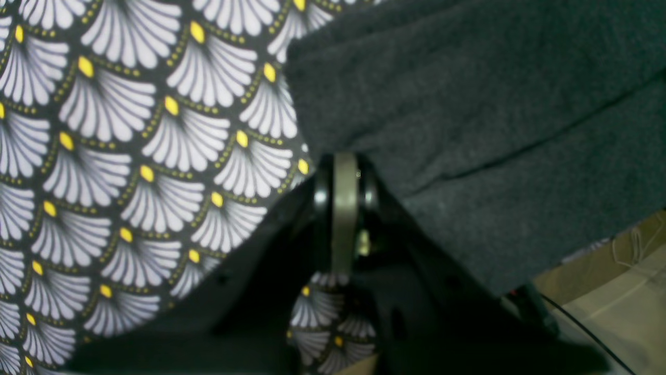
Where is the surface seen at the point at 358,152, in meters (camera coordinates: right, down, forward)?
(0.008, -0.016, 0.118)

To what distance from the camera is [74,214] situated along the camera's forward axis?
0.106m

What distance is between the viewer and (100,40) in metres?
0.093

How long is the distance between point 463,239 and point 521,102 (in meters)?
0.065

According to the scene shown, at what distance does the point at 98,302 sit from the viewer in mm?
116

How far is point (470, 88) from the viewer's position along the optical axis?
11.6 centimetres

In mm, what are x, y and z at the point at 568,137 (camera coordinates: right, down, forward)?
(106, -24, 129)

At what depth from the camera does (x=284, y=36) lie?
0.103 meters

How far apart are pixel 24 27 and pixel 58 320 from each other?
0.111 metres

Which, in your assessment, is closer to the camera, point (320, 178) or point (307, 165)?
point (320, 178)

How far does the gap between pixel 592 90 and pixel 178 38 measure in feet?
0.562

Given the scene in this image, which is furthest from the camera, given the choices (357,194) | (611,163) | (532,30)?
(611,163)

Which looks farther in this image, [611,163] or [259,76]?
[611,163]

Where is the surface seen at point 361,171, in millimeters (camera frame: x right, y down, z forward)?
(8, -7, 99)

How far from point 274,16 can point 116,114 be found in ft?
0.218

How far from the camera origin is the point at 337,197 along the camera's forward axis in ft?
0.298

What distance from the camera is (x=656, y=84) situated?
128 mm

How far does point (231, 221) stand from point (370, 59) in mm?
86

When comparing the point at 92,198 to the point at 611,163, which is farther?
the point at 611,163

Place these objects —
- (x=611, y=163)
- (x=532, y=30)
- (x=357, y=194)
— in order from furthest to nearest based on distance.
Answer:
(x=611, y=163)
(x=532, y=30)
(x=357, y=194)

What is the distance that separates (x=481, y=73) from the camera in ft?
0.378

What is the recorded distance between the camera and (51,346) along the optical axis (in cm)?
11.8
